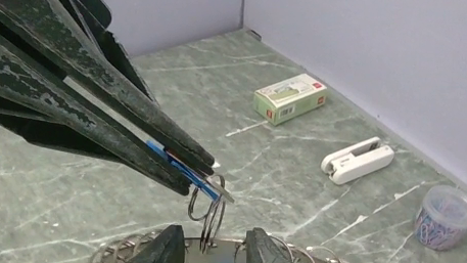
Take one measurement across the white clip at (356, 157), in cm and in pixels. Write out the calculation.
Physical span ≈ 4.4 cm
Opposite edges: (351, 145), (363, 175)
Apparent span = √((363 - 351)² + (175 - 145)²) = 32 px
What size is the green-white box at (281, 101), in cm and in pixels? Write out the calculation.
Physical span ≈ 11.8 cm
Opposite edges: (258, 111), (323, 85)
Apparent span = √((323 - 258)² + (111 - 85)²) = 70 px
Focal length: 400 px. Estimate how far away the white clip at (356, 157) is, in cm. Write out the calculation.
Distance from the camera = focal length × physical span / apparent span = 400 × 4.4 / 32 = 55.0 cm
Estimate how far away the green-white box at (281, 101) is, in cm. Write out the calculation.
Distance from the camera = focal length × physical span / apparent span = 400 × 11.8 / 70 = 67.4 cm
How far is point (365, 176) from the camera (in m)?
0.567
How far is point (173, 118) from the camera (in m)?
0.635
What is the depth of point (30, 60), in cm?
10.2
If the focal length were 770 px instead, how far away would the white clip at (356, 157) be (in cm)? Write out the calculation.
Distance from the camera = focal length × physical span / apparent span = 770 × 4.4 / 32 = 105.9 cm
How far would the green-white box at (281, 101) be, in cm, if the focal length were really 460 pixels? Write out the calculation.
Distance from the camera = focal length × physical span / apparent span = 460 × 11.8 / 70 = 77.5 cm
